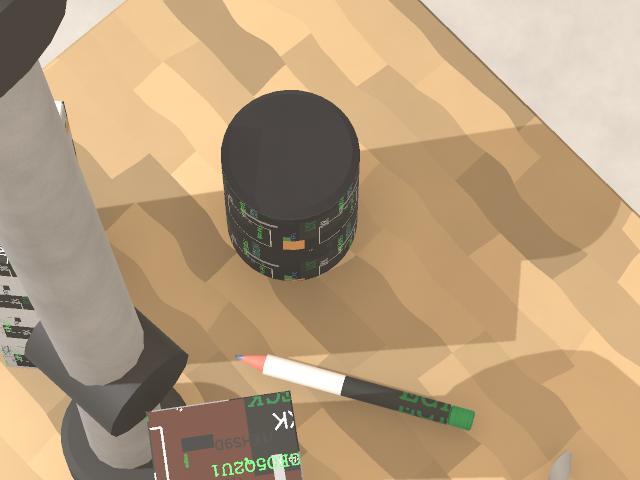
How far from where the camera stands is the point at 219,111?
150.6cm

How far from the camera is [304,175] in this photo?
4.512 feet

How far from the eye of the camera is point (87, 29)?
255.3 cm

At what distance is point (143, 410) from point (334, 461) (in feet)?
0.62

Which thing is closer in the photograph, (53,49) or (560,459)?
(560,459)

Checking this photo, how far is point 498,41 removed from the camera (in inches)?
100.37

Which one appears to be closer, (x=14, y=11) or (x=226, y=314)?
(x=14, y=11)

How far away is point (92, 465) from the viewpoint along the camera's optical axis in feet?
4.59

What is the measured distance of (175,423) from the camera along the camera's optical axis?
1.24 meters

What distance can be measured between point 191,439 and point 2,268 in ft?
0.45

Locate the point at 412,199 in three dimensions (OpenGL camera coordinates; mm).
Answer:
(53, 23, -1488)

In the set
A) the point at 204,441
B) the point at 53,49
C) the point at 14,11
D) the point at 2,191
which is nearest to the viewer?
the point at 14,11

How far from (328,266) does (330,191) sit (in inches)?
3.88

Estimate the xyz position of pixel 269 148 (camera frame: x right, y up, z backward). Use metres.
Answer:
(-0.027, 0.049, -1.380)

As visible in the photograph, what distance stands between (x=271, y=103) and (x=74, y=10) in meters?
1.20

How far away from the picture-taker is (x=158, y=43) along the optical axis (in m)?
1.52

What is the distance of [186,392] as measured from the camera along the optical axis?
1.45 m
